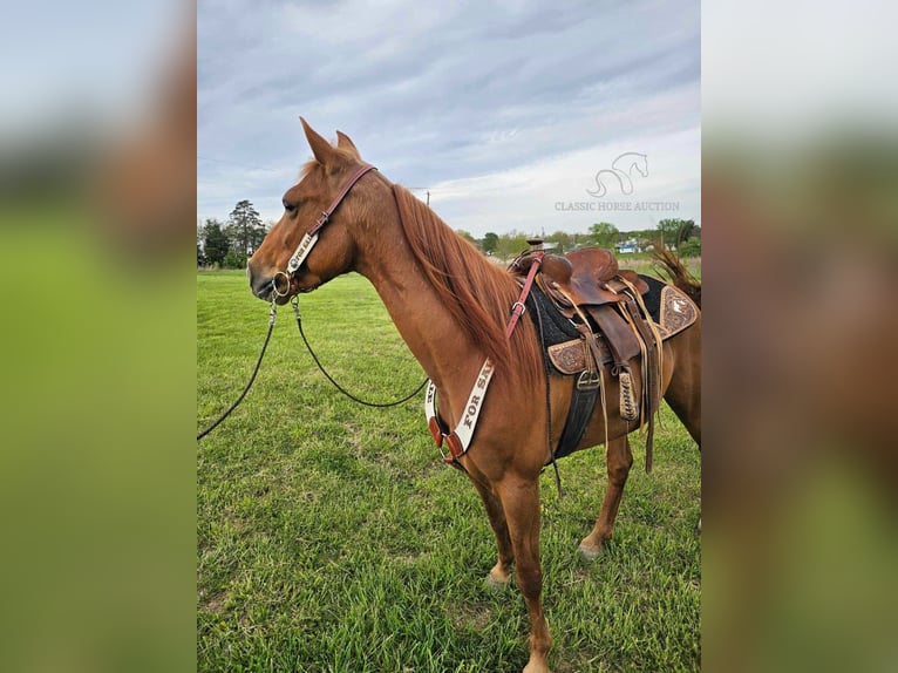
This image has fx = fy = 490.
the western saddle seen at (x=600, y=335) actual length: 0.92 m
